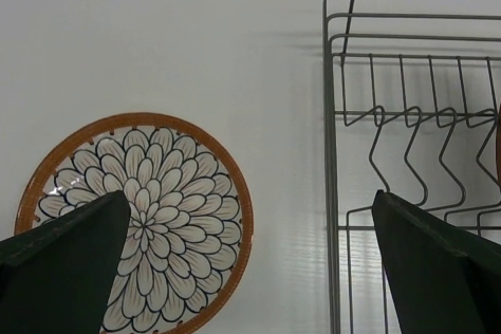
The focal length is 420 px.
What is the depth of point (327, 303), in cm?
37.3
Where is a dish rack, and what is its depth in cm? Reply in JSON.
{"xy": [422, 51], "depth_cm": 44.3}
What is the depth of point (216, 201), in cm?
38.6
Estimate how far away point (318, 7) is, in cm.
45.5
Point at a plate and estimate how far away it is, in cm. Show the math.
Location: (186, 249)
Edges: (77, 131), (211, 317)
Apparent span = sqrt((211 - 77)^2 + (317 - 131)^2) = 229 px
True span ≈ 20.5 cm
Depth = focal length * true span / apparent span = 420 * 20.5 / 229 = 37.6 cm
